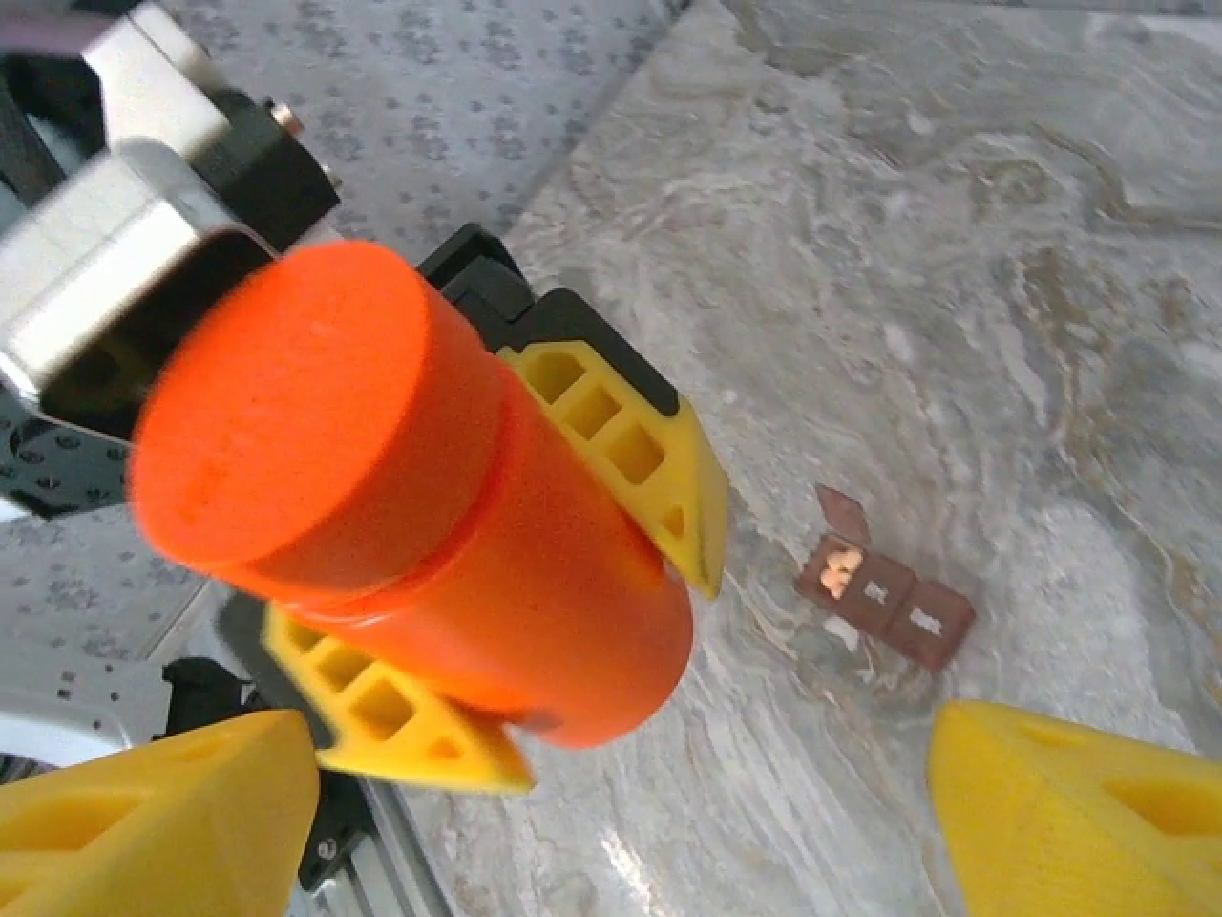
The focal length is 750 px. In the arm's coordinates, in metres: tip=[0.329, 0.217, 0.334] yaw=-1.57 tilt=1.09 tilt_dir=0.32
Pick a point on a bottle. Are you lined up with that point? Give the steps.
Bottle: pixel (487, 554)
Going straight down, the gripper lands at: (1001, 863)
Offset right in the image ≈ -0.014 m
Offset up in the image ≈ 0.024 m
Image right, in the arm's axes = (cos(yaw), sin(yaw)) = (cos(-1.57), sin(-1.57)) = (0.001, -1.000)
Image up, in the arm's axes = (-sin(yaw), cos(yaw)) = (1.000, 0.001)
Move = offset right * image right + offset up * image up = -0.014 * (0.001, -1.000) + 0.024 * (1.000, 0.001) = (0.024, 0.014) m
Goal = tip + move = (0.329, 0.217) + (0.024, 0.014) = (0.353, 0.231) m
Distance to move = sqrt(0.024^2 + 0.014^2) = 0.028 m
Lined up (within 0.02 m)? 0.028 >= 0.02, so no
